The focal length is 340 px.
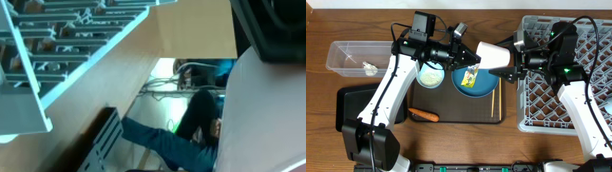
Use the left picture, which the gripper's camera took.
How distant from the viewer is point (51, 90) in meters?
0.397

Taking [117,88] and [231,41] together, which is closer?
[117,88]

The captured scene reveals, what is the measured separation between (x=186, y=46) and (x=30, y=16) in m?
0.573

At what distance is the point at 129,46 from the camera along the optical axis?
771 mm

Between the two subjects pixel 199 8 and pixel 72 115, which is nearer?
pixel 72 115

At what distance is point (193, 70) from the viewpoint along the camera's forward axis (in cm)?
312.2

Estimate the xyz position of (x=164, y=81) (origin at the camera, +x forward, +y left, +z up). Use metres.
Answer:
(3.345, -0.119, 0.042)

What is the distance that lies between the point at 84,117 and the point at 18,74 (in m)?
0.267

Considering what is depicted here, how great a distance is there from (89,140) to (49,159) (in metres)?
0.106

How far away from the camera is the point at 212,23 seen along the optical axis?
35.22 inches

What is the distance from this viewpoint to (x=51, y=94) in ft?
1.305

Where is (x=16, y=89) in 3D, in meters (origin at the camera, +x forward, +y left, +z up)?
(0.353, 0.128, -0.003)

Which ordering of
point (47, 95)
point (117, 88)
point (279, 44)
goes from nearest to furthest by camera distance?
point (279, 44), point (47, 95), point (117, 88)

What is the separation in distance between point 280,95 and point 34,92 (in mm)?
296

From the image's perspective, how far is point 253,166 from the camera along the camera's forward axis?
0.066m

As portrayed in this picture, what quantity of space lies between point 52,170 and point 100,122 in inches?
5.94

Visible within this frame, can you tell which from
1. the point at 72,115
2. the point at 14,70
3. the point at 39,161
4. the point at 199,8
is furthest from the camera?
the point at 199,8

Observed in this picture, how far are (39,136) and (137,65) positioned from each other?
1.169ft

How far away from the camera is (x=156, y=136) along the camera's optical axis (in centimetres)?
224.1

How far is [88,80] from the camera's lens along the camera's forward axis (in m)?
0.619

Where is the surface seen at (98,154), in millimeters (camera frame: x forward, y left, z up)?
(608, 90, -117)

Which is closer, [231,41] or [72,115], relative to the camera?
[72,115]

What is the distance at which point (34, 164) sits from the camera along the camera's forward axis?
493mm
